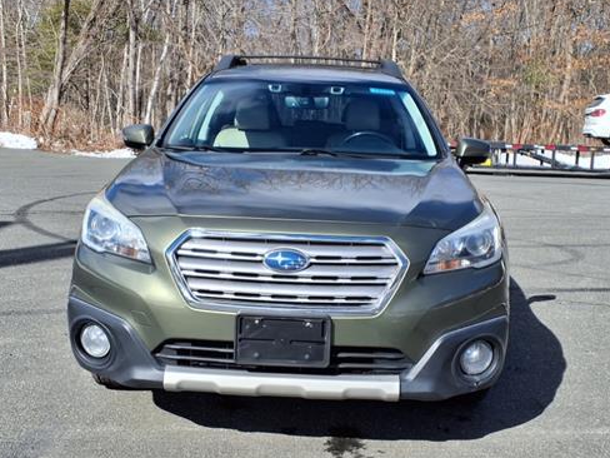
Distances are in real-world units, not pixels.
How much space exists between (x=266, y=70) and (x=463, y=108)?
83.5ft

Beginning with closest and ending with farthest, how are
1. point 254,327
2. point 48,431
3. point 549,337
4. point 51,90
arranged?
1. point 254,327
2. point 48,431
3. point 549,337
4. point 51,90

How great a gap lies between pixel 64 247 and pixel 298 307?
5204 mm

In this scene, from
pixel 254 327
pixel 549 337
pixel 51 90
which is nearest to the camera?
pixel 254 327

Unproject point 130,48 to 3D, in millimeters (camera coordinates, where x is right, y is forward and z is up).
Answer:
(-7096, 28805, 7352)

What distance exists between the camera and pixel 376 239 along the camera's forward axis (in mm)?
2881

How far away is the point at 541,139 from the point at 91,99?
30606 mm

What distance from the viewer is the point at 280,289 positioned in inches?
112

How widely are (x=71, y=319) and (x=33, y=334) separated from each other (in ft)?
5.86

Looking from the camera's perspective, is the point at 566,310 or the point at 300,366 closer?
the point at 300,366

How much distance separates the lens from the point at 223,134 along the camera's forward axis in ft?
14.5

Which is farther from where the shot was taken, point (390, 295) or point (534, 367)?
point (534, 367)

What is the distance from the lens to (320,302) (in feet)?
9.37

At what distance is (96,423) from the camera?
3.43 meters

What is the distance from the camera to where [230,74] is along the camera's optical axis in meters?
4.96

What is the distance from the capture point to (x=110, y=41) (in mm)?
35089

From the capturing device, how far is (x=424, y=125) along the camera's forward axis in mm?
4566

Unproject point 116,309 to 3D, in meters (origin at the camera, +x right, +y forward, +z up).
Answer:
(-0.78, 2.97, -0.33)

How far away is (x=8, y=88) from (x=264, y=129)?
5204 centimetres

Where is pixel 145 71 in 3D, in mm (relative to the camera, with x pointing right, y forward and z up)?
(-9055, 40252, 8916)

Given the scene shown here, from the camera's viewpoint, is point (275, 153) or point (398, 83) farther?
point (398, 83)

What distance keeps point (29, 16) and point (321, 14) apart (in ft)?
82.8

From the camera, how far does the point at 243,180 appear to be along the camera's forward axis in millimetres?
3320
